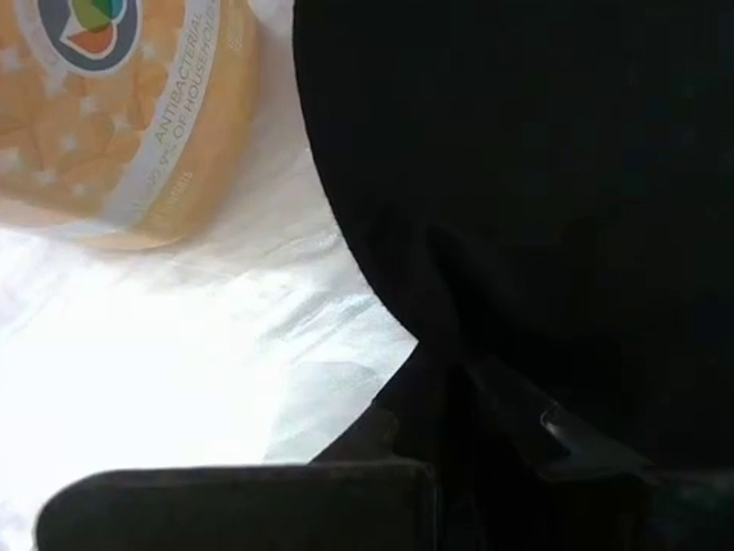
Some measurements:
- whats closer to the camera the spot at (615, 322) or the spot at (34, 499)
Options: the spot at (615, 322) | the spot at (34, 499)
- the spot at (615, 322)
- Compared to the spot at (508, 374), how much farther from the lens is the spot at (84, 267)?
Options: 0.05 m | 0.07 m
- 0.05 m
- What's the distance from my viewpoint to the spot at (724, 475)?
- 0.03 m
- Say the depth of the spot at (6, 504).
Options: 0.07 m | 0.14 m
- 0.14 m
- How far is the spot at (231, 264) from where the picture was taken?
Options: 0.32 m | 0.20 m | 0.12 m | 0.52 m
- 0.12 m
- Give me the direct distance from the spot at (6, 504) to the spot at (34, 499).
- 0.01 m
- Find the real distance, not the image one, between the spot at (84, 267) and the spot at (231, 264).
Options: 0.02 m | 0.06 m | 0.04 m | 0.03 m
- 0.04 m
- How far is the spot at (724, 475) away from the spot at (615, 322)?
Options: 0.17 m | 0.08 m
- 0.08 m
